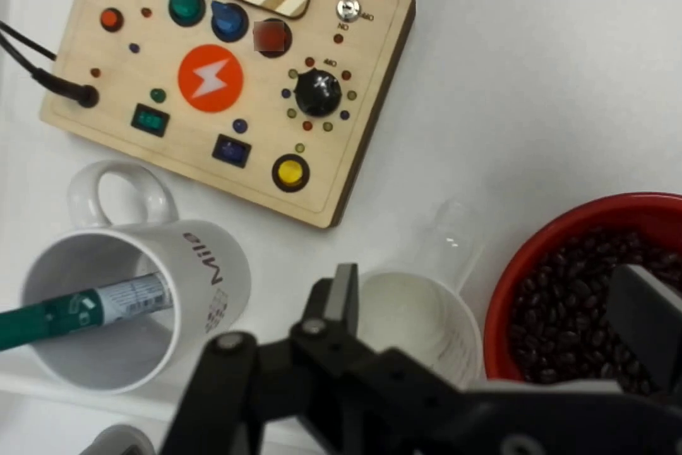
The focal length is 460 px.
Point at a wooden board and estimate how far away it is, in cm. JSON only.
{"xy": [139, 71], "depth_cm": 27.9}
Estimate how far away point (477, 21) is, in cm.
29.5
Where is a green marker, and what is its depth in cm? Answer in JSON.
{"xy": [98, 307], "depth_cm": 22.8}
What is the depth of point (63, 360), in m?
0.229
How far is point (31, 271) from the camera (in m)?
0.221
